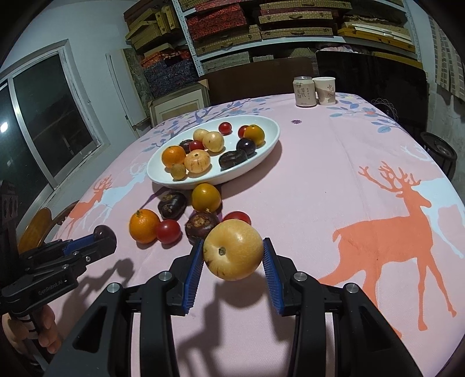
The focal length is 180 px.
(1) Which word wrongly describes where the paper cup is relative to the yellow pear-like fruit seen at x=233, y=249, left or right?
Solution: Left
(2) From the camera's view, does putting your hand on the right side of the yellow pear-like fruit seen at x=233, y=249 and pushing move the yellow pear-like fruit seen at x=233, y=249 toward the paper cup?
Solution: No
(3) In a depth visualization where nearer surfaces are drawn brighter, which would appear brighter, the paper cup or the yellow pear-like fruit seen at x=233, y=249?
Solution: The yellow pear-like fruit
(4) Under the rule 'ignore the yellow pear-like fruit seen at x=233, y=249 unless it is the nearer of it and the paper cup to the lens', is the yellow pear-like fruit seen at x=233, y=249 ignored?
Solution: No
